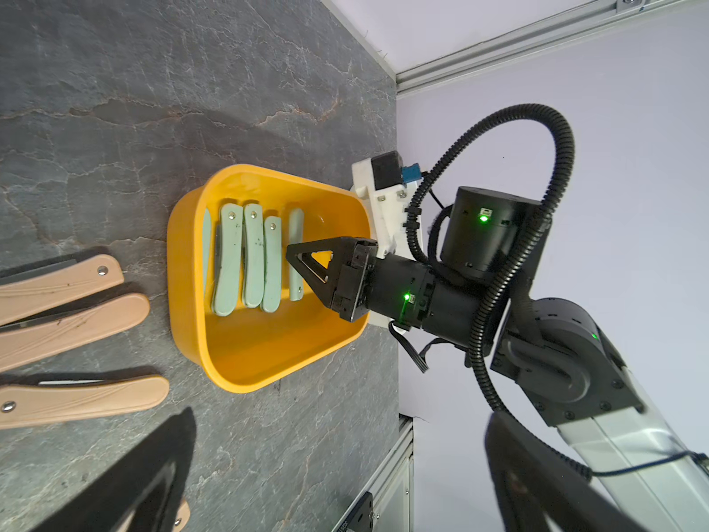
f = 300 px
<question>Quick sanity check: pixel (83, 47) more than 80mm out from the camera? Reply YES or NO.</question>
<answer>YES</answer>
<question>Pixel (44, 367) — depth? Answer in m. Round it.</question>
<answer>Somewhere near 0.17m.</answer>
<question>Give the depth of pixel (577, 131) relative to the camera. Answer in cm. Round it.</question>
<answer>Looks like 55cm.</answer>
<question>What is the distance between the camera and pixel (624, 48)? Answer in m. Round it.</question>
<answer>Depth: 0.51m.</answer>
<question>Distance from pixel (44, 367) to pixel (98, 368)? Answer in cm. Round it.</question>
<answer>Straight line: 3cm.</answer>
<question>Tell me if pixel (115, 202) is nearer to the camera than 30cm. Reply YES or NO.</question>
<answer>YES</answer>
